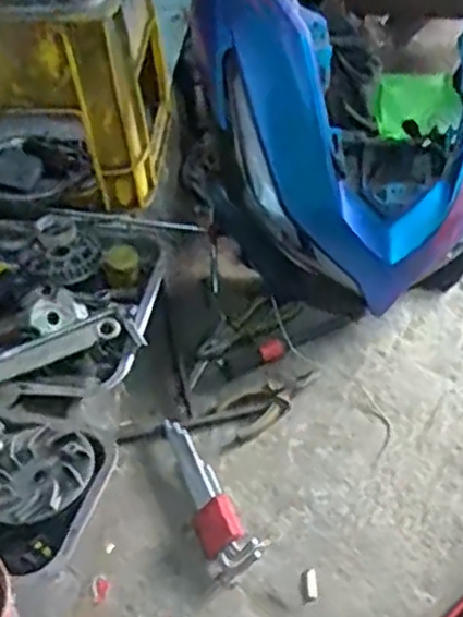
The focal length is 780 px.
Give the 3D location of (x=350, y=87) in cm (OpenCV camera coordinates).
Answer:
(19.1, -34.9, 127.9)

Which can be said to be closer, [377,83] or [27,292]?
[27,292]

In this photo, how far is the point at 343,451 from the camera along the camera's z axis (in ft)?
3.019

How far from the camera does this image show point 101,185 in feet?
3.415

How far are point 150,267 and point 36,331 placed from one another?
0.517 ft

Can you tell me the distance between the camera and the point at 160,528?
0.857 m

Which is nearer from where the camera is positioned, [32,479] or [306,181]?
[32,479]

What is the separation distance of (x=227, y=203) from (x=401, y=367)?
1.030ft

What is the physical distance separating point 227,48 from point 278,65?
0.063 metres

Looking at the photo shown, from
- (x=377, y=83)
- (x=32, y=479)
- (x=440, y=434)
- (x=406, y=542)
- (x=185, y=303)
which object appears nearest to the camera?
(x=32, y=479)

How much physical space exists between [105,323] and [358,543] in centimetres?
37.3

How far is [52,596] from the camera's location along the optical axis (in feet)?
2.560

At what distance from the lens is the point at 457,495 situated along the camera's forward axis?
866 mm

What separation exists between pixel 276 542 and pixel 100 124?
53.8cm

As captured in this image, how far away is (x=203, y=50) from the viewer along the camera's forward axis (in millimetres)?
989

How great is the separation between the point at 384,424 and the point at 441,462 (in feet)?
0.282

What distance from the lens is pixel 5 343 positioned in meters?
0.867

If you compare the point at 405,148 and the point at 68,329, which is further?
the point at 405,148

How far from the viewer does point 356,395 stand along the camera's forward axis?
3.199 ft

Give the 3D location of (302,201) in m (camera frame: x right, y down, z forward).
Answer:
(0.091, -0.136, 1.013)

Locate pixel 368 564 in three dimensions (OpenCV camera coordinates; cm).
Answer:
(14.9, 27.9, 82.1)

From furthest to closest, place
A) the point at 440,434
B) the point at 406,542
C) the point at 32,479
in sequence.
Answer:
the point at 440,434 > the point at 406,542 > the point at 32,479

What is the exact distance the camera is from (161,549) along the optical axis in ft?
2.762
